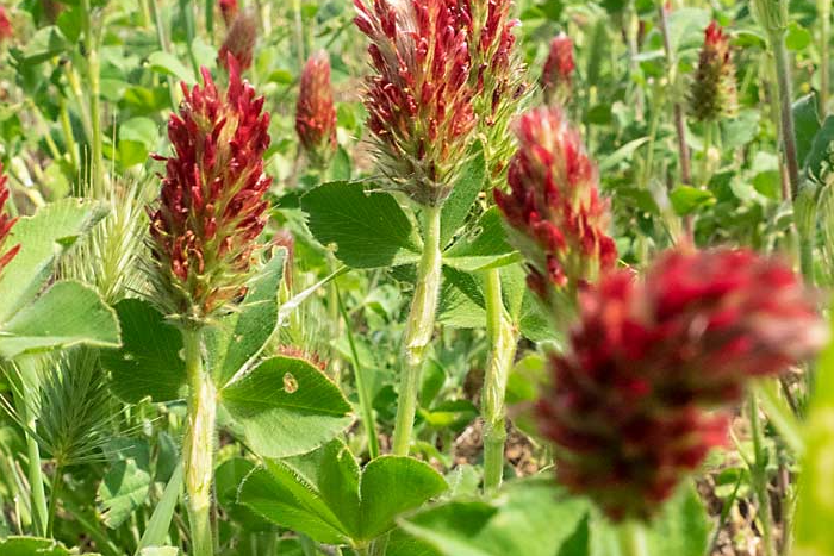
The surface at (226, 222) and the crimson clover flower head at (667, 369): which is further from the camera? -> The surface at (226, 222).
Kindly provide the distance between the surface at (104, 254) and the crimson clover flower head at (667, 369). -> 25.7 centimetres.
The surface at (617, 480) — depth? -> 22.6 centimetres.
